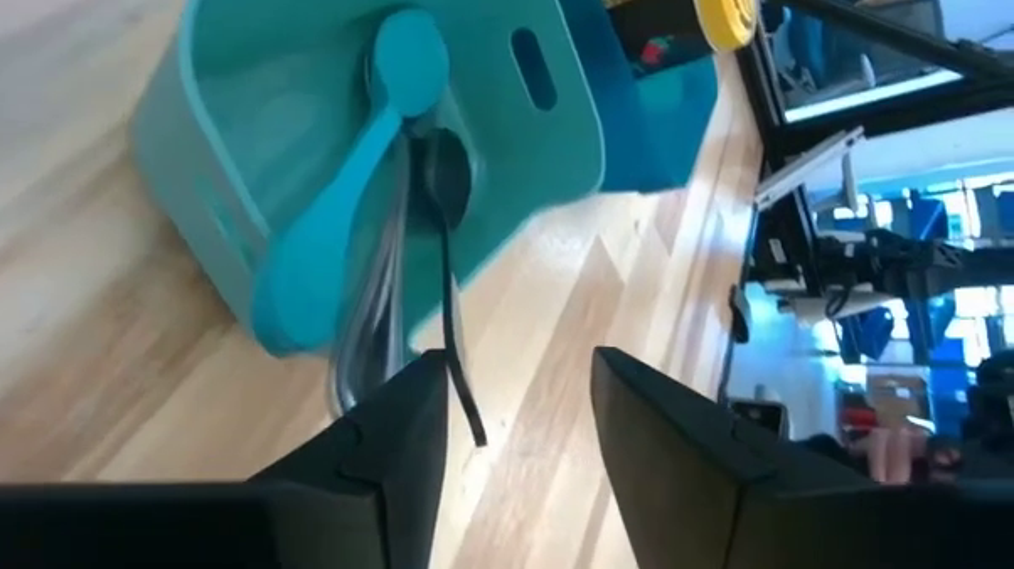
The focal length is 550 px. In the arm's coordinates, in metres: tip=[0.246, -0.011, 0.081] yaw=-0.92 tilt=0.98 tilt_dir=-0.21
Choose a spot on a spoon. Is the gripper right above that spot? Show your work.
Spoon: at (300, 280)
Going straight down, the gripper lands at: (282, 383)
Error right in the image ≈ -0.036 m (measured parallel to the ground, though from here the point appears right of the landing spot)
Error up in the image ≈ 0.017 m
Image right, in the arm's axes = (cos(yaw), sin(yaw)) = (cos(-0.92), sin(-0.92)) = (0.606, -0.796)
Image up, in the arm's axes = (-sin(yaw), cos(yaw)) = (0.796, 0.606)
Move = error right × image right + error up × image up = -0.036 × (0.606, -0.796) + 0.017 × (0.796, 0.606) = (-0.008, 0.039) m
Target = tip + move = (0.246, -0.011) + (-0.008, 0.039) = (0.238, 0.028) m
Length of the move = √((-0.008)² + 0.039²) = 0.040 m
Lined up (within 0.02 m)? 0.040 ≥ 0.02, so no
